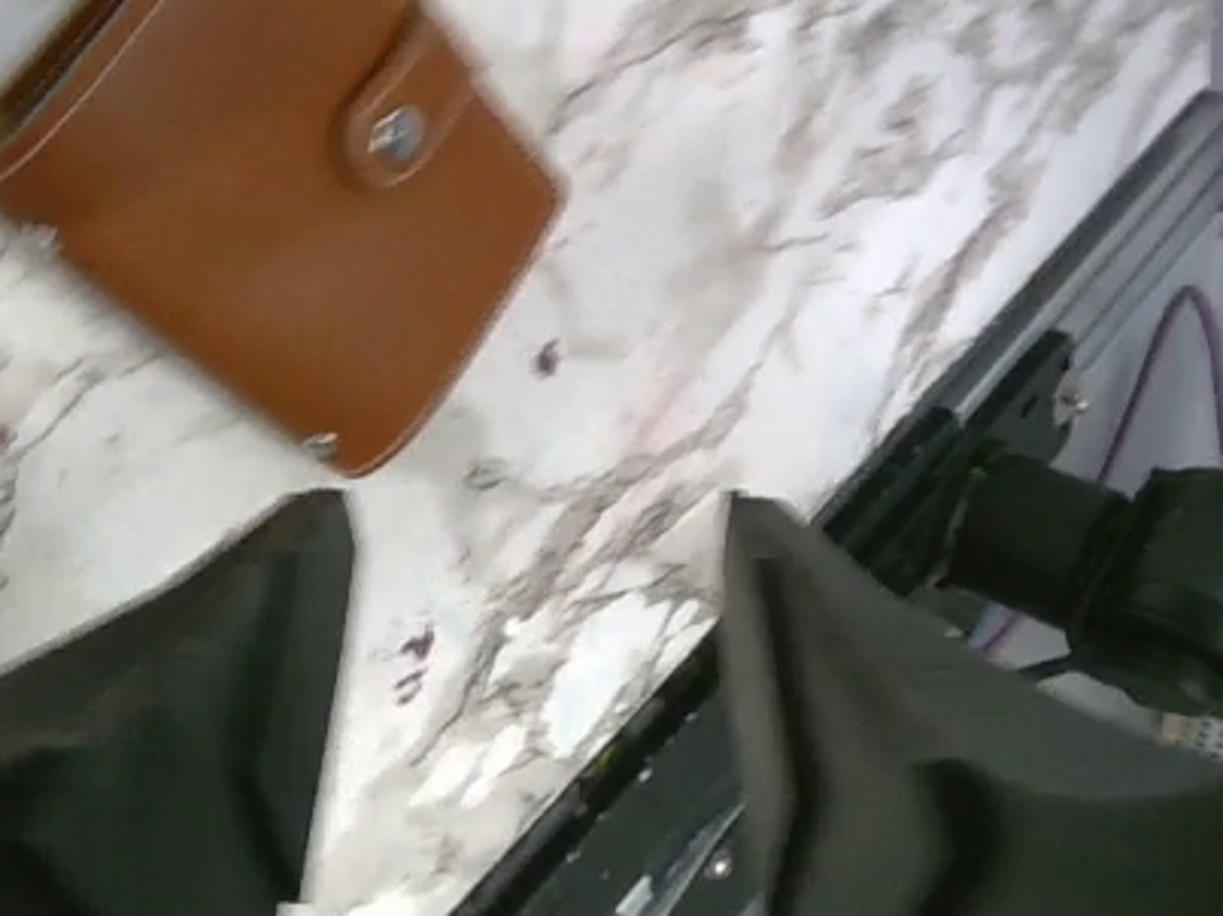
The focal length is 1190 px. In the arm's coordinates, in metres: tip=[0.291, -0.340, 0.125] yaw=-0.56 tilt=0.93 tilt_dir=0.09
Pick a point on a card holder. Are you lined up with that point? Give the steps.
Card holder: at (253, 138)
Where the gripper would land if lowered vertically: (145, 343)
Error right in the picture ≈ 0.020 m
Error up in the picture ≈ 0.035 m
Picture right, in the arm's axes = (cos(yaw), sin(yaw)) = (cos(-0.56), sin(-0.56)) = (0.847, -0.531)
Picture up, in the arm's axes = (-sin(yaw), cos(yaw)) = (0.531, 0.847)
Move = error right × picture right + error up × picture up = 0.020 × (0.847, -0.531) + 0.035 × (0.531, 0.847) = (0.036, 0.019) m
New position = tip + move = (0.291, -0.340) + (0.036, 0.019) = (0.327, -0.321) m
Length of the move = √(0.036² + 0.019²) = 0.041 m
Lined up (within 0.02 m)? 0.041 ≥ 0.02, so no
